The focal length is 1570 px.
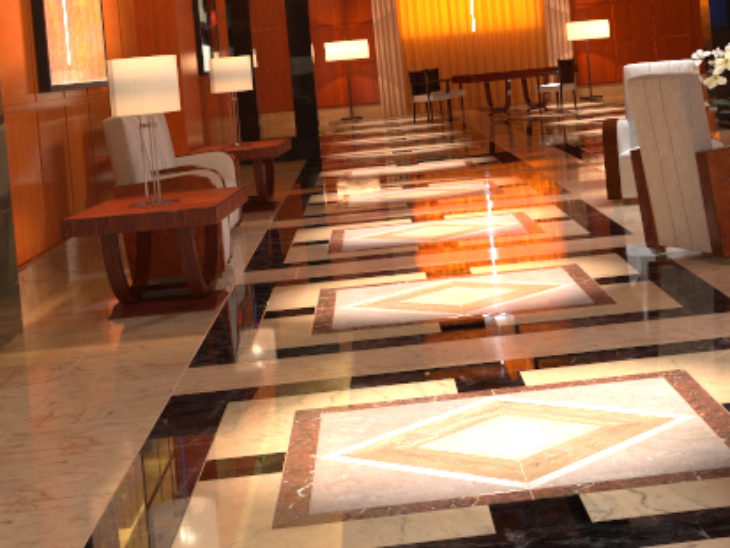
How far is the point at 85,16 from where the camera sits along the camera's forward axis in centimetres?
1011

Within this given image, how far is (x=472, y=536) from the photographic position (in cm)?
390

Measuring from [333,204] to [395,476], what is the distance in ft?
28.0

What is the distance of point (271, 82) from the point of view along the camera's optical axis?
3053 centimetres

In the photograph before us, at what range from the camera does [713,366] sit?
5447mm

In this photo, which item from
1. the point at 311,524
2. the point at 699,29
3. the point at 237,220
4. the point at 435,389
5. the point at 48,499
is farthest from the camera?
the point at 699,29

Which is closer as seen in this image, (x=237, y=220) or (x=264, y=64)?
(x=237, y=220)

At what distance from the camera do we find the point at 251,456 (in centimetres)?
492

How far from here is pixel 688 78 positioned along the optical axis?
7.58 m

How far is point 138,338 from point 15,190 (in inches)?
51.3

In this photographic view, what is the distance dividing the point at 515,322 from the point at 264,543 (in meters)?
2.85

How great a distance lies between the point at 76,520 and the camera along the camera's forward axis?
4.44 meters

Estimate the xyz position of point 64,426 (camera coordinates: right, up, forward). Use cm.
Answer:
(-102, -51, 563)

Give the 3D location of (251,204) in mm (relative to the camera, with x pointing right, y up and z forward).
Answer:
(-929, 585, 13157)

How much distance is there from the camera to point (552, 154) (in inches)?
638

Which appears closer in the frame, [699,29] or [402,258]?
[402,258]

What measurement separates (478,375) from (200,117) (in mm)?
10150

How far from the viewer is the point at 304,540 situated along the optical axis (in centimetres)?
403

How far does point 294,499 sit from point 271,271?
15.8ft

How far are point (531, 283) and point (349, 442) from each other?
2936 mm

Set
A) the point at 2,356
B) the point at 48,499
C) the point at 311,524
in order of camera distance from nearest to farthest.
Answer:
the point at 311,524, the point at 48,499, the point at 2,356

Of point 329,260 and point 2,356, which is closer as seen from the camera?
point 2,356

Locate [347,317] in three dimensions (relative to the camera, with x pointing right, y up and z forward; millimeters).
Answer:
(-76, -192, 7290)
